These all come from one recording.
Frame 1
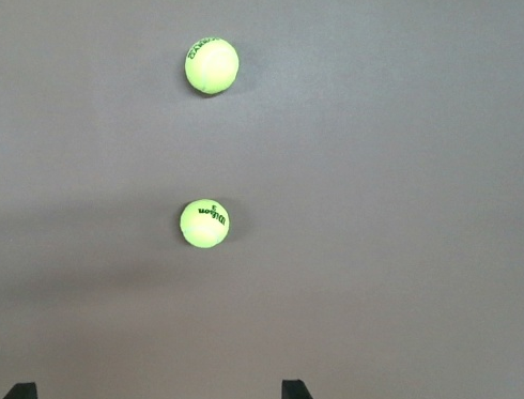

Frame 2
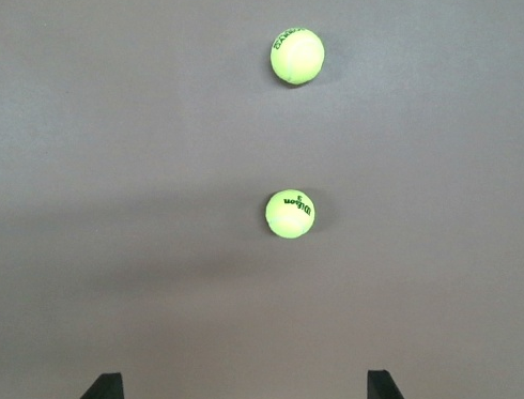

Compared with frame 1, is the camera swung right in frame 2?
no
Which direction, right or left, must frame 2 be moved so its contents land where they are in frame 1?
left
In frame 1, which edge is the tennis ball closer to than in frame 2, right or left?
left
